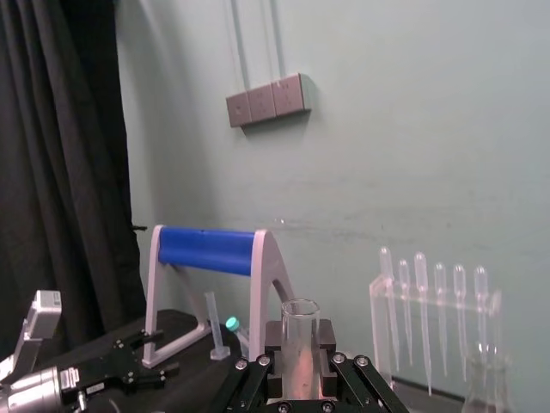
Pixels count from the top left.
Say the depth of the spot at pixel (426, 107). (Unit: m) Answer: The depth is 0.687 m.
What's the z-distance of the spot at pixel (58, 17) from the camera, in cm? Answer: It's roughly 93.1 cm from the lens.
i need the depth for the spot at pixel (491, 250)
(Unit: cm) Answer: 66.5 cm.
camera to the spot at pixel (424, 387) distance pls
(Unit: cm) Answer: Looks like 51.8 cm.
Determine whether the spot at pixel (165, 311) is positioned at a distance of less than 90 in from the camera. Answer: Yes.
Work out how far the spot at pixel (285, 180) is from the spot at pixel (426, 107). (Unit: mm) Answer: That's roughly 406 mm.
